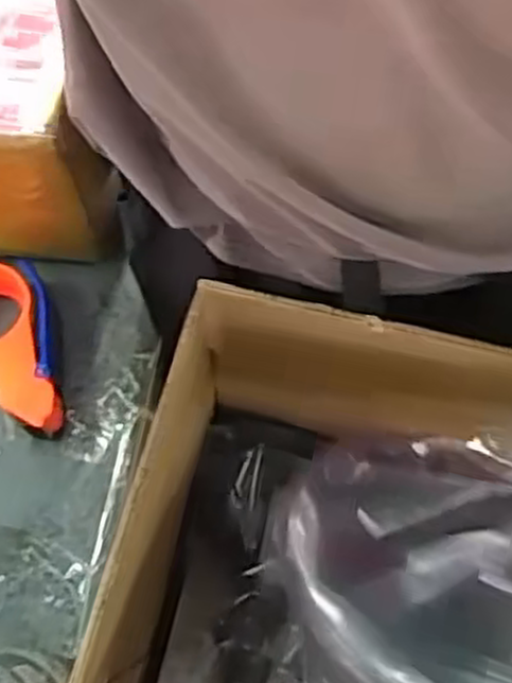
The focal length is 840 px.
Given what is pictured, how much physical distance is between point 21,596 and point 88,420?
150mm

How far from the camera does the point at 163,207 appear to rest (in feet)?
1.590

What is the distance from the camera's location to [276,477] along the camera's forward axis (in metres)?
0.827

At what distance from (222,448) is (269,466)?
69 millimetres

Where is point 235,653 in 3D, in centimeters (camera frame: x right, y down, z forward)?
(-1.8, 27.2, 77.3)

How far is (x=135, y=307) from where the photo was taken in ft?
2.536

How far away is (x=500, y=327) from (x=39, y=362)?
40.5 centimetres

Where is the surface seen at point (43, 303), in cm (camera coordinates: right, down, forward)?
(-18.2, -3.3, 71.5)

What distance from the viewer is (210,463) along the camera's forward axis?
875 mm

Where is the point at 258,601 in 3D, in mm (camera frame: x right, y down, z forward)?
(1, 232, 786)

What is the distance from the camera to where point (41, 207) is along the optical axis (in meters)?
0.670

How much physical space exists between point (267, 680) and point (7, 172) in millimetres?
475

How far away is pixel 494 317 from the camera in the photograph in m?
0.765

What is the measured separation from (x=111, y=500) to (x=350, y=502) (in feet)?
1.005

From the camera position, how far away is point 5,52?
0.743 meters

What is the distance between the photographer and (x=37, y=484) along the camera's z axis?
2.390ft

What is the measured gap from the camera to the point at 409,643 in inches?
16.89
